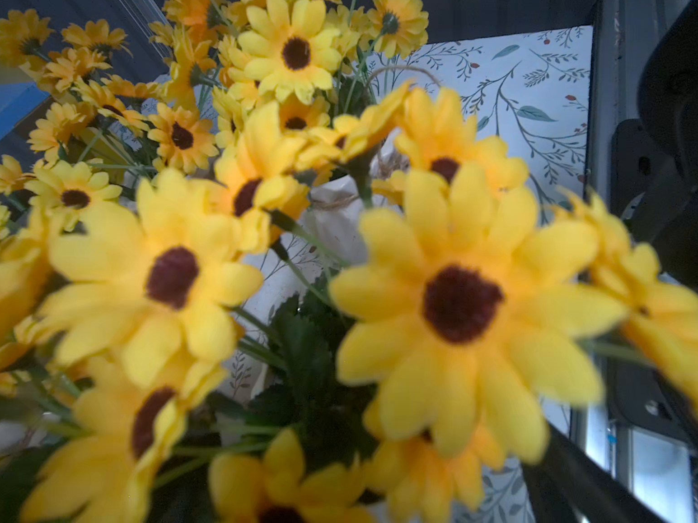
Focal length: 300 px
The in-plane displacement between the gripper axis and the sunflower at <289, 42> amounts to 3.3 cm to the left and 10.4 cm up.
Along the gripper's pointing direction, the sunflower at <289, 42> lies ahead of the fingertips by 9.2 cm.
